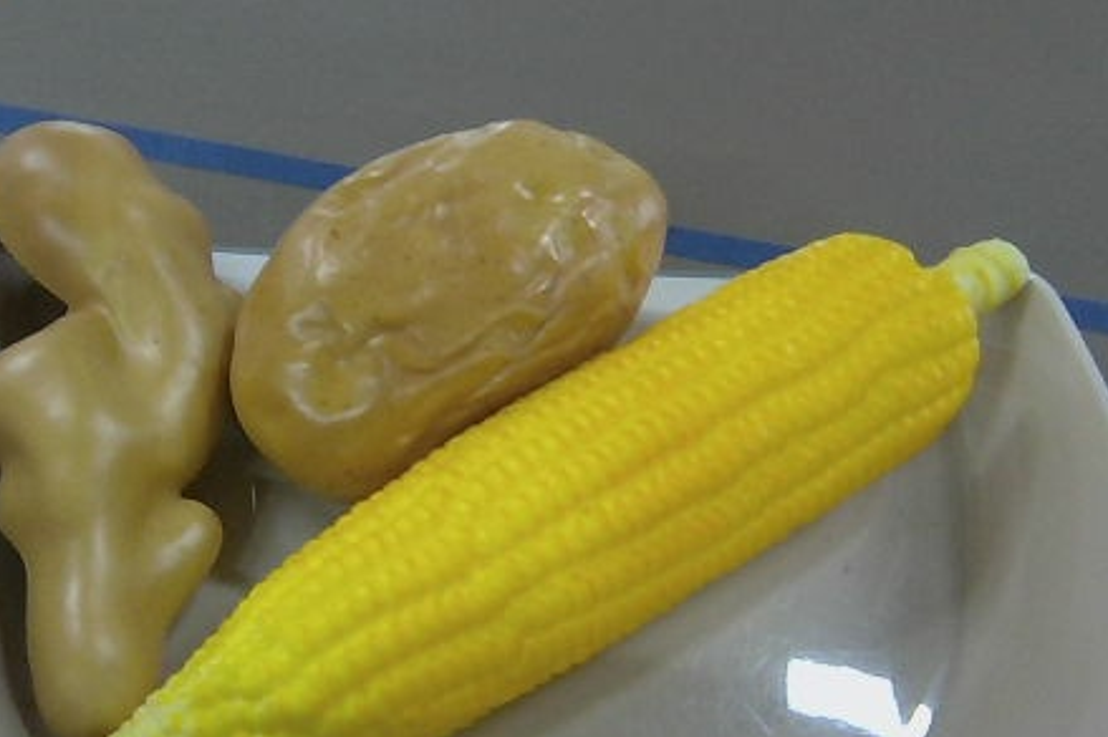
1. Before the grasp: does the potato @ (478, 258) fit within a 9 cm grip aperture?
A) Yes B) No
A) Yes
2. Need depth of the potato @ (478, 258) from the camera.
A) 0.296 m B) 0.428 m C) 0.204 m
C) 0.204 m
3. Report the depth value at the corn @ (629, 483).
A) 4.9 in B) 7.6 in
B) 7.6 in
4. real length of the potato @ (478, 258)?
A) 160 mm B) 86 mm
B) 86 mm
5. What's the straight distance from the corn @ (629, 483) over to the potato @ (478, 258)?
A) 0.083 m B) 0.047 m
B) 0.047 m
